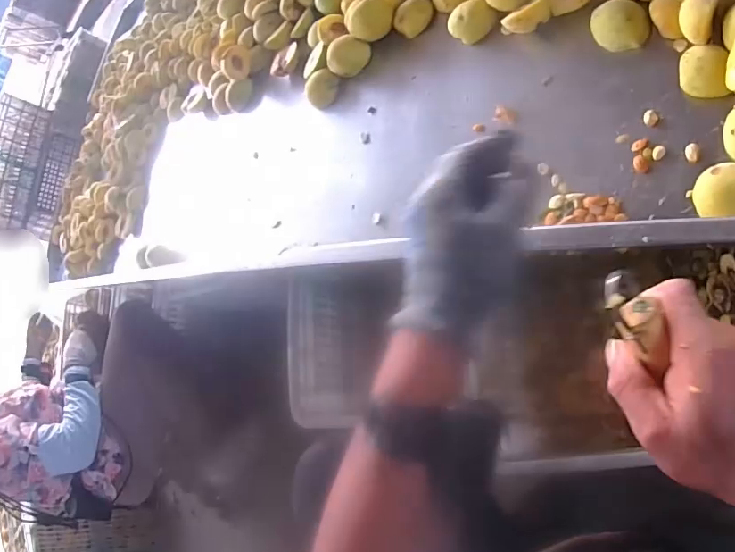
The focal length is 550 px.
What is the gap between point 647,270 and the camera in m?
0.660

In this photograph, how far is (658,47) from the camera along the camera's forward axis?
45.9 cm

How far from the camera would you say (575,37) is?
528mm

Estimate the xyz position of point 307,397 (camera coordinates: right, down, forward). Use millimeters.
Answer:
(-110, 202, 928)

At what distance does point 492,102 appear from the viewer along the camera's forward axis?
0.568m

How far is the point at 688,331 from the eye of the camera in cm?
24.9

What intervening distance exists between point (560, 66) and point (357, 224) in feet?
0.985

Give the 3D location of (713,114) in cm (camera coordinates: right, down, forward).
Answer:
(29.7, -15.4, 40.5)

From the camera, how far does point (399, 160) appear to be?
2.110 feet

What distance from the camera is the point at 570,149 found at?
1.621 feet

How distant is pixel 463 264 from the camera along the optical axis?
0.344m

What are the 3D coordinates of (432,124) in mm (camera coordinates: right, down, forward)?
(69, -175, 623)

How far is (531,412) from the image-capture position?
713mm
